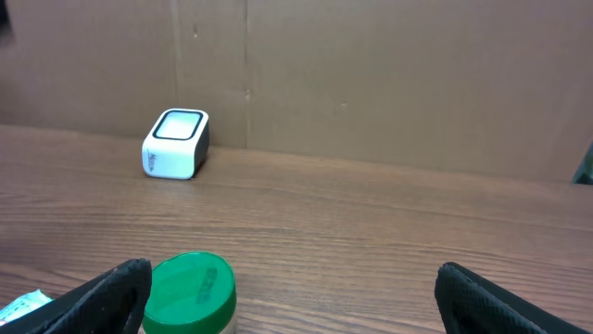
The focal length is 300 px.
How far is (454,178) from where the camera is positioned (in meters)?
0.580

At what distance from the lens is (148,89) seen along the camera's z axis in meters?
0.626

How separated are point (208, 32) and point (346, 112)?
0.995 ft

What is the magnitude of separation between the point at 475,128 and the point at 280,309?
0.501 meters

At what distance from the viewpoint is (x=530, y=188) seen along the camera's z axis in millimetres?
564

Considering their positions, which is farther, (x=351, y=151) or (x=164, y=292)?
(x=351, y=151)

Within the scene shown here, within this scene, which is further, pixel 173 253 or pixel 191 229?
pixel 191 229

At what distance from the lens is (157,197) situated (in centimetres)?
46.0

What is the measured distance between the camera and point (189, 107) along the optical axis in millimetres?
631

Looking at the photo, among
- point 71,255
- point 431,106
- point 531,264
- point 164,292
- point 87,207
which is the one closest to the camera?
point 164,292

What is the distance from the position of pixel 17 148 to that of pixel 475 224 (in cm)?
83.3

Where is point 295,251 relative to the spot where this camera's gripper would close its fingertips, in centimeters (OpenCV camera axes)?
(0.2, 7.1, 27.5)

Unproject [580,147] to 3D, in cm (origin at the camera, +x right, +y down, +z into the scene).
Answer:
(53.8, -3.3, 55.9)

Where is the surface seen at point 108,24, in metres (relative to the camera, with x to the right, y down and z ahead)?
(-0.362, -0.276, 0.582)

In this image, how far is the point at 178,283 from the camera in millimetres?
215

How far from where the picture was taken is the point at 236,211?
44.0 cm

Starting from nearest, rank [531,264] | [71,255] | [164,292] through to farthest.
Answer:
[164,292] → [71,255] → [531,264]

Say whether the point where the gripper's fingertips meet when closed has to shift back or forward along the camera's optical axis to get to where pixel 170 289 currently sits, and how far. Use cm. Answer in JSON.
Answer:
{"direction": "forward", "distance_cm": 11.5}

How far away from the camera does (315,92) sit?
583 millimetres

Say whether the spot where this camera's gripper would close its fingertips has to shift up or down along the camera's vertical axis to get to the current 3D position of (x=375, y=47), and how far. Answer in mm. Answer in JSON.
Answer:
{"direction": "up", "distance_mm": 246}

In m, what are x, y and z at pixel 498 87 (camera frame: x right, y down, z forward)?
(0.368, -0.140, 0.535)

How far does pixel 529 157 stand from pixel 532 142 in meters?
0.031

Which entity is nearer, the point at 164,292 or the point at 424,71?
the point at 164,292

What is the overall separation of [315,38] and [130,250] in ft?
1.463

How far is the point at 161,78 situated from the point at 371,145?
1.474 feet

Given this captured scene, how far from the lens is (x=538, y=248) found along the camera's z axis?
0.405 m

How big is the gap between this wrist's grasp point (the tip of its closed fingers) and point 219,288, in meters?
0.140
